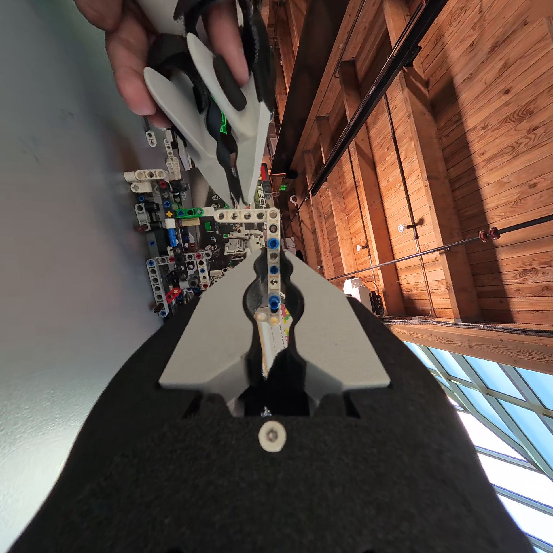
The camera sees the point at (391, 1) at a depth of 2.94 metres.
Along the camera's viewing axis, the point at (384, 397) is 0.06 metres out.
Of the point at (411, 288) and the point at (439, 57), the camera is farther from the point at (411, 288).
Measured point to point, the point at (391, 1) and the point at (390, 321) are 4.19 metres apart.
